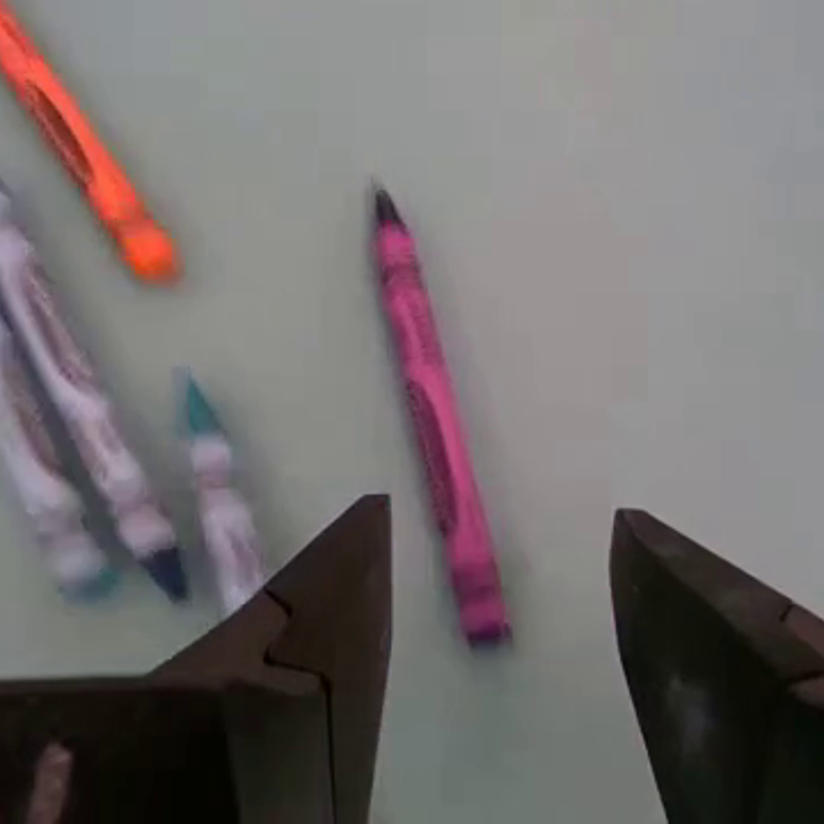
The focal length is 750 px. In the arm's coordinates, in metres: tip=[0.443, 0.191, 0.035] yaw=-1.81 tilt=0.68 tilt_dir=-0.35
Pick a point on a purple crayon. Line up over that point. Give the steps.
Purple crayon: pixel (433, 424)
Going straight down, the gripper lands at: (478, 565)
Gap right in the picture ≈ -0.008 m
Gap up in the picture ≈ 0.026 m
Picture right, in the arm's axes = (cos(yaw), sin(yaw)) = (cos(-1.81), sin(-1.81)) = (-0.237, -0.972)
Picture up, in the arm's axes = (-sin(yaw), cos(yaw)) = (0.972, -0.237)
Move = gap right × picture right + gap up × picture up = -0.008 × (-0.237, -0.972) + 0.026 × (0.972, -0.237) = (0.027, 0.002) m
Target = tip + move = (0.443, 0.191) + (0.027, 0.002) = (0.470, 0.193) m
Distance to move = √(0.027² + 0.002²) = 0.027 m
Lined up to begin with (within 0.02 m)? 0.027 ≥ 0.02, so no
